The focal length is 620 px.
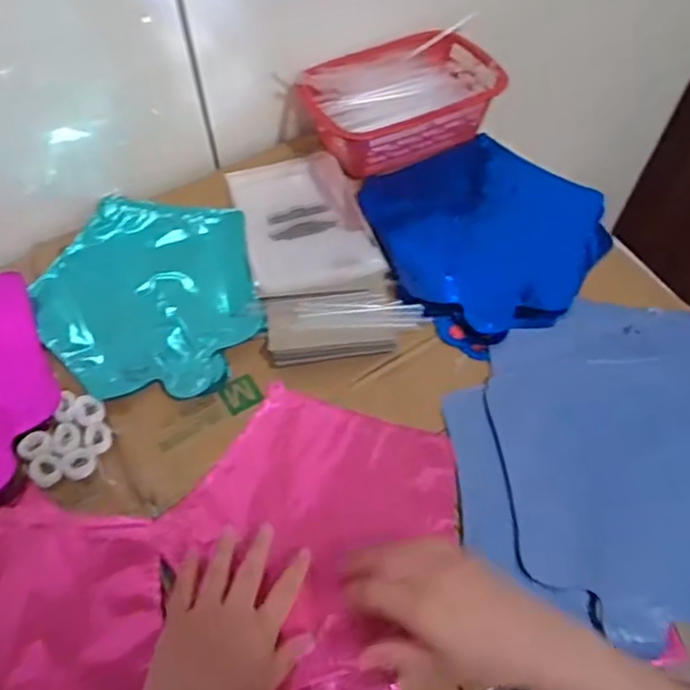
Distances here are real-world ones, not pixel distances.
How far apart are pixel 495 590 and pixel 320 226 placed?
15.19 inches

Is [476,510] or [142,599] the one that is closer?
[142,599]

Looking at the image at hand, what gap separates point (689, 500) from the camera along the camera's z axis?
20.64 inches

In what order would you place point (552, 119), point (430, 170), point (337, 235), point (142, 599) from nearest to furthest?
point (142, 599) < point (337, 235) < point (430, 170) < point (552, 119)

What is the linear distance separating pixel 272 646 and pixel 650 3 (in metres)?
1.244

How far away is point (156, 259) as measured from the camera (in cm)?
63.9

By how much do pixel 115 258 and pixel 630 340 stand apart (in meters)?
0.514

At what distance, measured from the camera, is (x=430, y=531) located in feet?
1.628

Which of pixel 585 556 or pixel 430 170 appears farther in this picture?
pixel 430 170

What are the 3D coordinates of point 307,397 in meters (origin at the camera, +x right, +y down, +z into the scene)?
(-0.033, 0.045, 0.544)

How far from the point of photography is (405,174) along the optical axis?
0.694 metres

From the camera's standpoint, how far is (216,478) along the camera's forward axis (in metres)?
0.508

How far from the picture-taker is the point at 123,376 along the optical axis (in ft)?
1.807

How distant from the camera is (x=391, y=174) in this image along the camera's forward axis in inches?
27.12

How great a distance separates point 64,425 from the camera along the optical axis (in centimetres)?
52.7

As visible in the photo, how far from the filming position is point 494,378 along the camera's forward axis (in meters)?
0.555

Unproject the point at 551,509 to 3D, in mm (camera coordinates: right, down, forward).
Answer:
(164, 131, 505)

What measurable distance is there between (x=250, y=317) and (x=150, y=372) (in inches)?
4.07

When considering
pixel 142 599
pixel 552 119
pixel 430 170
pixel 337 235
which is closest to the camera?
pixel 142 599

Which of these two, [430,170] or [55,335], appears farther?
[430,170]

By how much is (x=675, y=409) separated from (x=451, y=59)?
0.463m

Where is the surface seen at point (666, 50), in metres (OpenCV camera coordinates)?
(0.592, -0.545, 1.152)

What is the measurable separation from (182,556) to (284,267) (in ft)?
0.924
